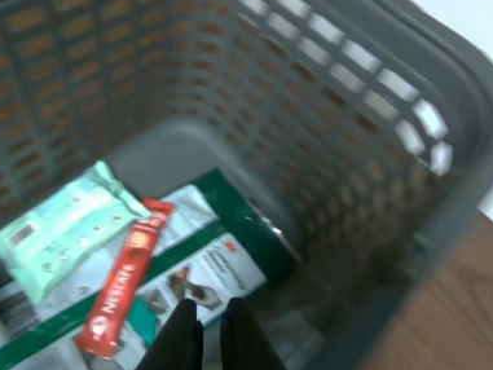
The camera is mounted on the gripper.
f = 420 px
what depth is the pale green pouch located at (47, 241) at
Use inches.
approximately 15.4 in
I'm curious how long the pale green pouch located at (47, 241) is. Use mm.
approximately 131 mm
